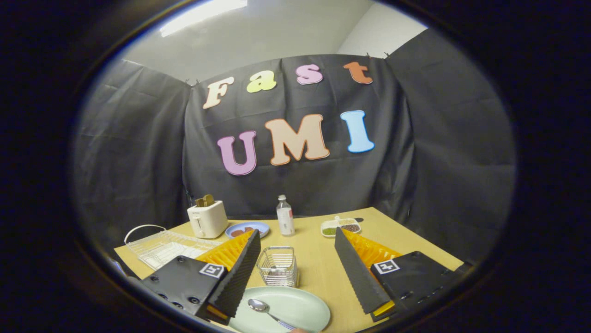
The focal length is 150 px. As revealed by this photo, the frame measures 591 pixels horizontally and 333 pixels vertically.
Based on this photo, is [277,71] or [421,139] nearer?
[421,139]

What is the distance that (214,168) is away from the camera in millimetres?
931

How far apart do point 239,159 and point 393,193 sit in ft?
3.312

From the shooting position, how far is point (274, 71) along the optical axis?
89.4 centimetres

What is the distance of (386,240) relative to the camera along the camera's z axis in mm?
408

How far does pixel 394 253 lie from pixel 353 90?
1104mm

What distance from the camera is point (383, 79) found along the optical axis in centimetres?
80.6

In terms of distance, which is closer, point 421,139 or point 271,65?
point 421,139

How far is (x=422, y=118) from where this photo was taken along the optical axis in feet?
2.243

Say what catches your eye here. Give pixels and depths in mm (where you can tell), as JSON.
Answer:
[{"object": "small wire basket", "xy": [278, 266]}, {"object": "pale green plate", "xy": [295, 308]}, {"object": "metal spoon", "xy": [260, 307]}, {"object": "blue plate", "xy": [248, 229]}, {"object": "white toaster", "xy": [207, 219], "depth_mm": 506}, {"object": "white wire dish rack", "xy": [162, 245]}]

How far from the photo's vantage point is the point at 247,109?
3.007 ft

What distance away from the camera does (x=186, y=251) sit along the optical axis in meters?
0.373

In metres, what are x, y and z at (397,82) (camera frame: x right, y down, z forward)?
(0.755, -0.804, 0.773)

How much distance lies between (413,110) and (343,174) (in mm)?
745

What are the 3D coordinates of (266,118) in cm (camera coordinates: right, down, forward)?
(-22.2, -40.1, 90.7)

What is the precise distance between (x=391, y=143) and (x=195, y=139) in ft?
4.521

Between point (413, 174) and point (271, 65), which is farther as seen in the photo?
point (271, 65)

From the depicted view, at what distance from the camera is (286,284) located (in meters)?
0.247
